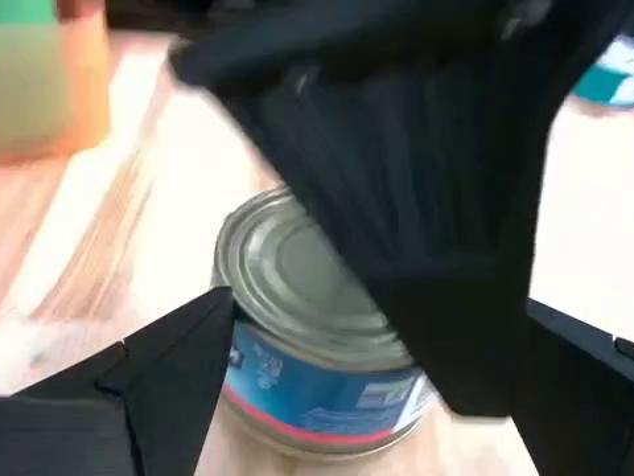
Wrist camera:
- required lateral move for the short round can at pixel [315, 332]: left
